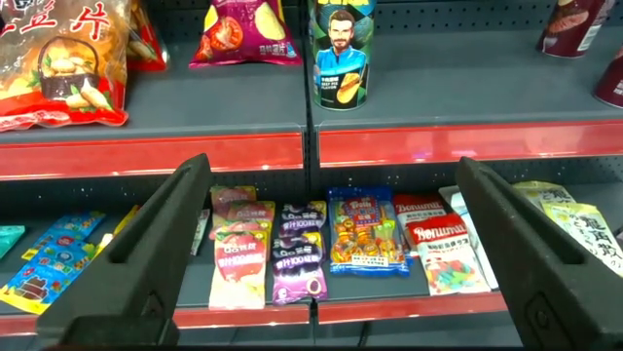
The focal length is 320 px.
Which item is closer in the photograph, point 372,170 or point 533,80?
point 533,80

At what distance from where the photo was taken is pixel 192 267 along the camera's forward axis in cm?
68.4

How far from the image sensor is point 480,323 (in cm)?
100.2

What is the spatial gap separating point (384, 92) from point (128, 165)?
0.314m

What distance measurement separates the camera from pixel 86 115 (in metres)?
0.353

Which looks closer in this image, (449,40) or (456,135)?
(456,135)

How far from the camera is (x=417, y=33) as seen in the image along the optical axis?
57.0 cm

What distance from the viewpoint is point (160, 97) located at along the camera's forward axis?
404mm

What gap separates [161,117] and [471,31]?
21.53 inches

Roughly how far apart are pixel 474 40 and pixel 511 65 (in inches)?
4.42

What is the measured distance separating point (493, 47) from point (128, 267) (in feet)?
1.987

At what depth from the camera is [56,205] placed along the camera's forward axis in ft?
2.589

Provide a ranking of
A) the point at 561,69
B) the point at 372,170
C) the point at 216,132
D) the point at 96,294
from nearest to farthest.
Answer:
the point at 96,294
the point at 216,132
the point at 561,69
the point at 372,170

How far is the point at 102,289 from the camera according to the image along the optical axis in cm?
6.7

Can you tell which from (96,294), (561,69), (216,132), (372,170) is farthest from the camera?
(372,170)

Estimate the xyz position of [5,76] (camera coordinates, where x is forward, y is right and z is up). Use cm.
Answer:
(36.2, -35.8, 12.4)

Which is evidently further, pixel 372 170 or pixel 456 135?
pixel 372 170

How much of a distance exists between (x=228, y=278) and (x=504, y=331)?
2.898 feet

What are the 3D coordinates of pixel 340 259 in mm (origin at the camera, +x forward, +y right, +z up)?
(656, 54, -158)

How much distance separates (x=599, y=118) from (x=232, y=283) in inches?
24.57

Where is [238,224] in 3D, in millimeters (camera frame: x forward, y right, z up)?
(728, -176, -95)

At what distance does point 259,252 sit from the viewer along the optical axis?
0.670m

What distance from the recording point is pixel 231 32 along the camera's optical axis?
1.447 ft
